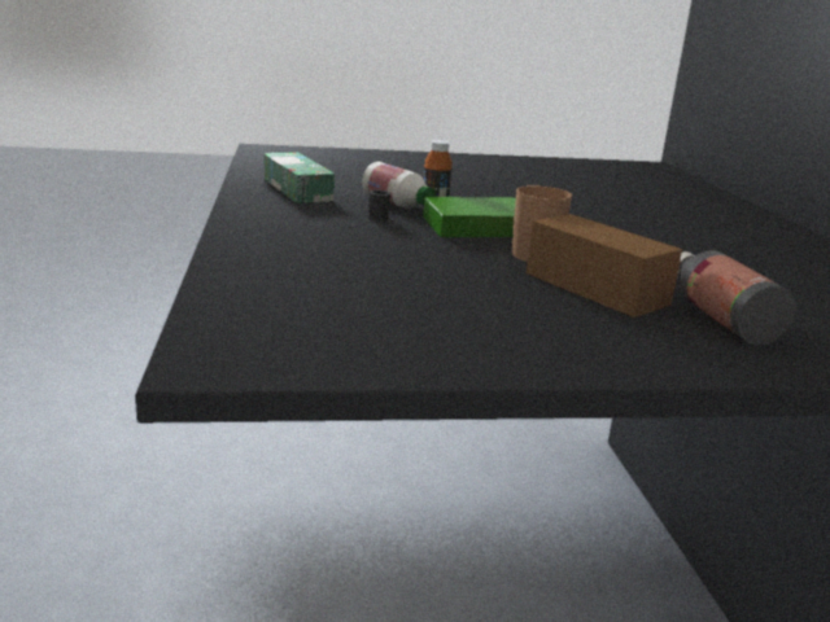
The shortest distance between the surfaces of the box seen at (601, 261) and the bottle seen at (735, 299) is 9 millimeters.
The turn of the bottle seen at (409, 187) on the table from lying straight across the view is 49°.
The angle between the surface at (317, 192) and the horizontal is 90°.
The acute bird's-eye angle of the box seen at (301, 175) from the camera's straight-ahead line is 29°.
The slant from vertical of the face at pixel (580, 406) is 0°.
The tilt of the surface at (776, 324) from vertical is 0°.
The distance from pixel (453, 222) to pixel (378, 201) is 129 millimeters.
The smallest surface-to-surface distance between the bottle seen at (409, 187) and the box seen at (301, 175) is 53 millimeters.
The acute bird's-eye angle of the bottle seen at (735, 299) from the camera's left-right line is 79°.
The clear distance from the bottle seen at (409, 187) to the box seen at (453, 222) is 6 millimeters.
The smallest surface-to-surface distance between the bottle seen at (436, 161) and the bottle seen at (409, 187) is 10 millimeters.
